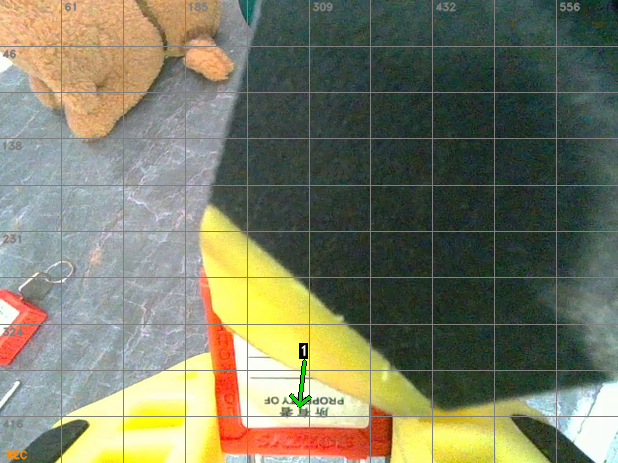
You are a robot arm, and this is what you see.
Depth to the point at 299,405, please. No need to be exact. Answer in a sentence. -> Along the camera's viewing axis, the point at 299,405 is 71 millimetres out.
